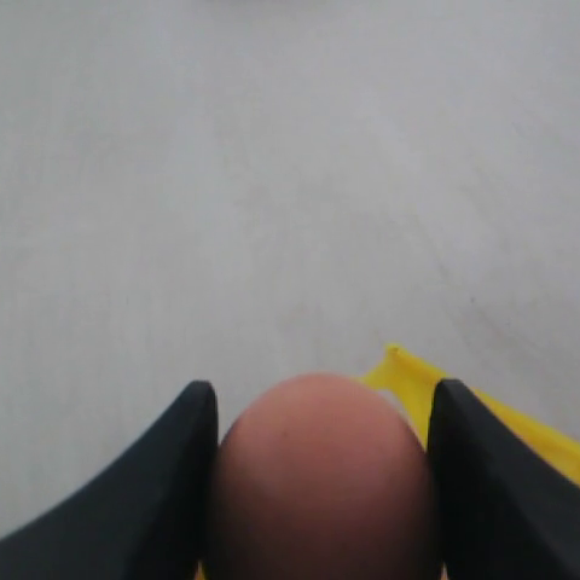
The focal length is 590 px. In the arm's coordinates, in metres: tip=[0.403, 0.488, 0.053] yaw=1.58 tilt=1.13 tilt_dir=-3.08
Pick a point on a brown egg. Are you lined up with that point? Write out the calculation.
Brown egg: at (323, 492)
Going straight down, the gripper lands at: (325, 423)
Offset right in the image ≈ 0.002 m
Offset up in the image ≈ -0.024 m
Image right, in the arm's axes = (cos(yaw), sin(yaw)) = (cos(1.58), sin(1.58)) = (-0.009, 1.000)
Image up, in the arm's axes = (-sin(yaw), cos(yaw)) = (-1.000, -0.009)
Move = offset right * image right + offset up * image up = 0.002 * (-0.009, 1.000) + (-0.024) * (-1.000, -0.009) = (0.024, 0.002) m
Goal = tip + move = (0.403, 0.488) + (0.024, 0.002) = (0.427, 0.490) m
Distance to move = sqrt(0.024^2 + 0.002^2) = 0.024 m
Lined up (within 0.02 m)? 0.024 >= 0.02, so no
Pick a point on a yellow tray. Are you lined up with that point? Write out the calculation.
Yellow tray: at (400, 373)
Going straight down, the gripper lands at: (325, 423)
Offset right in the image ≈ 0.019 m
Offset up in the image ≈ 0.049 m
Image right, in the arm's axes = (cos(yaw), sin(yaw)) = (cos(1.58), sin(1.58)) = (-0.009, 1.000)
Image up, in the arm's axes = (-sin(yaw), cos(yaw)) = (-1.000, -0.009)
Move = offset right * image right + offset up * image up = 0.019 * (-0.009, 1.000) + 0.049 * (-1.000, -0.009) = (-0.049, 0.019) m
Goal = tip + move = (0.403, 0.488) + (-0.049, 0.019) = (0.354, 0.507) m
Distance to move = sqrt((-0.049)^2 + 0.019^2) = 0.053 m
Lined up (within 0.02 m)? 0.053 >= 0.02, so no
